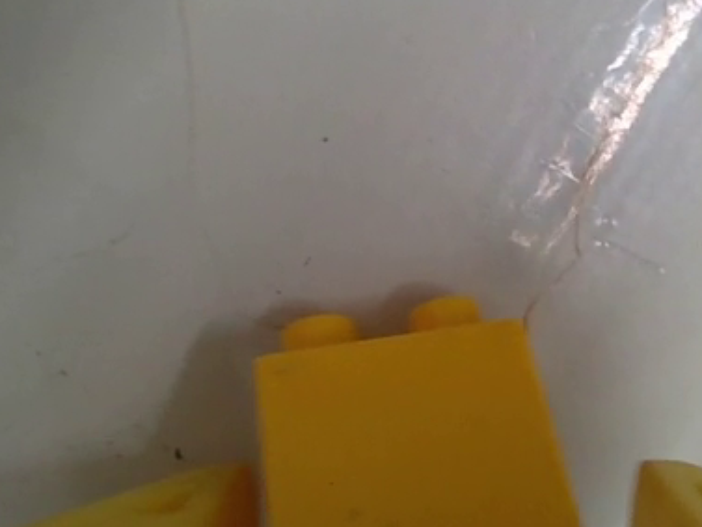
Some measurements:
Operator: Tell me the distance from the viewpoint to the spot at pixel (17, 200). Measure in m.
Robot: Its depth is about 0.088 meters.
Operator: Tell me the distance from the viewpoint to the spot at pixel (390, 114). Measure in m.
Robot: Its depth is about 0.090 meters.
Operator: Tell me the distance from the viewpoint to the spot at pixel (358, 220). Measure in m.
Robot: Its depth is about 0.093 meters.
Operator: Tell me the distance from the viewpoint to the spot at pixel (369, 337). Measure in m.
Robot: Its depth is about 0.097 meters.
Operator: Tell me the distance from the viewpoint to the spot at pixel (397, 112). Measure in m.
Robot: Its depth is about 0.090 meters.
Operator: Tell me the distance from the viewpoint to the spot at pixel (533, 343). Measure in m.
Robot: Its depth is about 0.100 meters.
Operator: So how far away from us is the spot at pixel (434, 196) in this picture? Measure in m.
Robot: Roughly 0.093 meters from the viewpoint.
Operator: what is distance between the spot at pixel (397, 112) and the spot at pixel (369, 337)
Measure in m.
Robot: Roughly 0.029 meters in a straight line.
